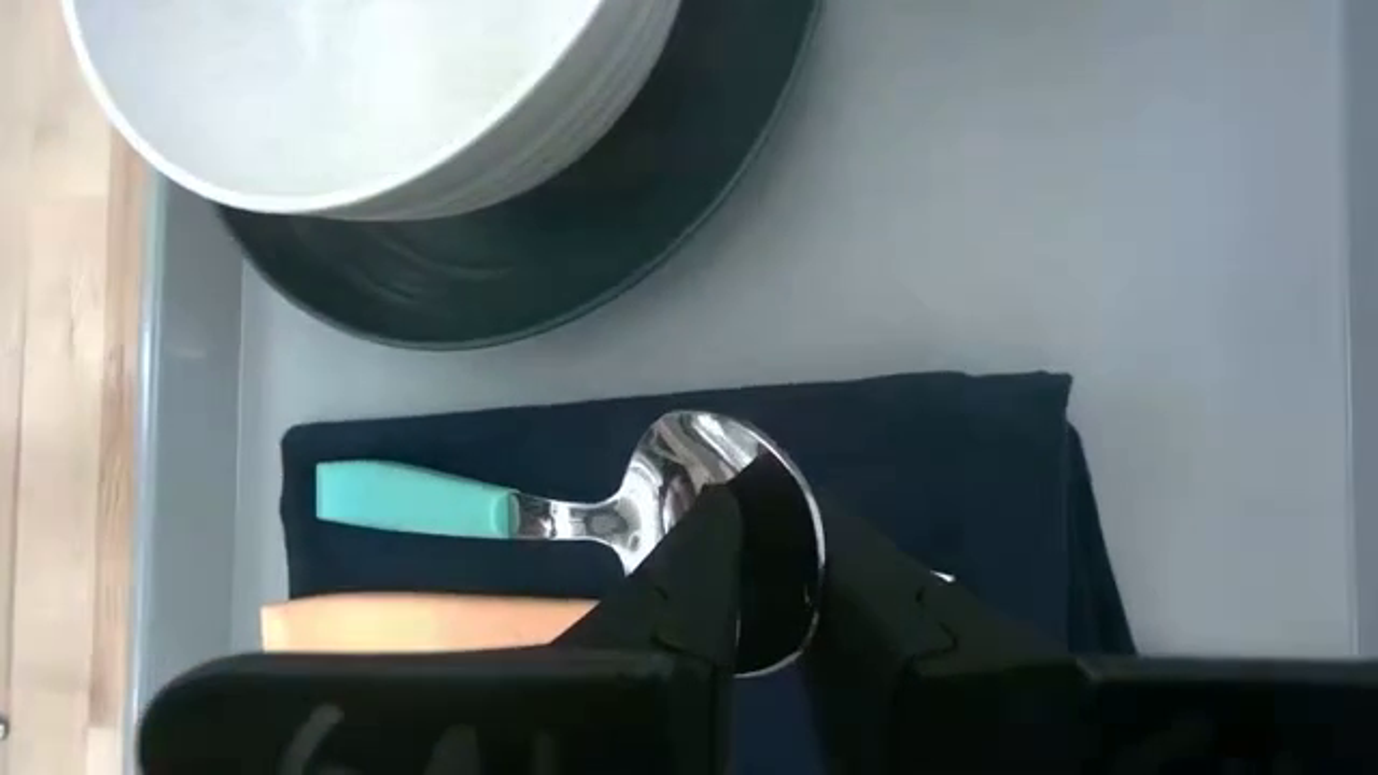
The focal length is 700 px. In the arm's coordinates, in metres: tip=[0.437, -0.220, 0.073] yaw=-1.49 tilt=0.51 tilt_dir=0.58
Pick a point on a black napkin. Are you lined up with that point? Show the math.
Black napkin: at (944, 455)
Spot straight below the gripper: (810, 486)
Gap right in the image ≈ 0.034 m
Gap up in the image ≈ 0.008 m
Image right, in the arm's axes = (cos(yaw), sin(yaw)) = (cos(-1.49), sin(-1.49)) = (0.081, -0.997)
Image up, in the arm's axes = (-sin(yaw), cos(yaw)) = (0.997, 0.081)
Move = gap right · image right + gap up · image up = 0.034 · (0.081, -0.997) + 0.008 · (0.997, 0.081) = (0.011, -0.033) m
Goal = tip + move = (0.437, -0.220) + (0.011, -0.033) = (0.448, -0.253) m
Length of the move = √(0.011² + (-0.033)²) = 0.035 m
Lined up (within 0.02 m)? 0.035 ≥ 0.02, so no
